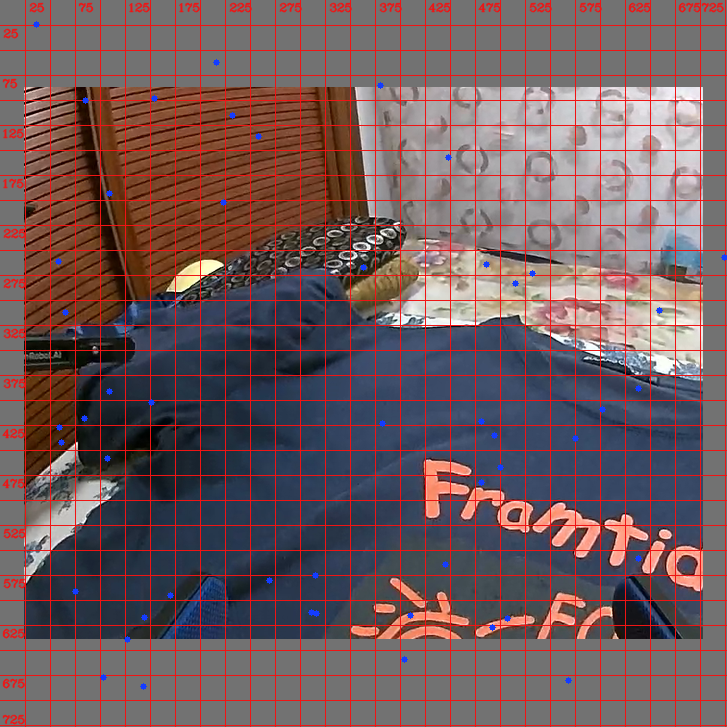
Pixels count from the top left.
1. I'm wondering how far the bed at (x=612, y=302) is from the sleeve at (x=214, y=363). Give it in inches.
42.7
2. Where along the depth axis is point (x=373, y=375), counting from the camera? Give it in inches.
13.2
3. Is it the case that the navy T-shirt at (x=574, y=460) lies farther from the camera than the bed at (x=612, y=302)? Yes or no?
No.
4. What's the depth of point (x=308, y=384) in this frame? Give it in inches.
13.0
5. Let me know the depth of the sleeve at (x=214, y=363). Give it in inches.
12.1
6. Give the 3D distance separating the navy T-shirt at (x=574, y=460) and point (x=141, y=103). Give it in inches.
39.1
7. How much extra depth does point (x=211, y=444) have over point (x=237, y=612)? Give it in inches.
3.8
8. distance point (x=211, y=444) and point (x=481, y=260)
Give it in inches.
48.6
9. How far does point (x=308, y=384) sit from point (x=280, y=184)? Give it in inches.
38.6
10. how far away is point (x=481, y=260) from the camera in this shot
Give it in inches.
54.0
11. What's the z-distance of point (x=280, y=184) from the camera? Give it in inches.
45.7
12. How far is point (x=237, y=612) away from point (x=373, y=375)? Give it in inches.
7.7
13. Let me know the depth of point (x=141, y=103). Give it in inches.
30.5
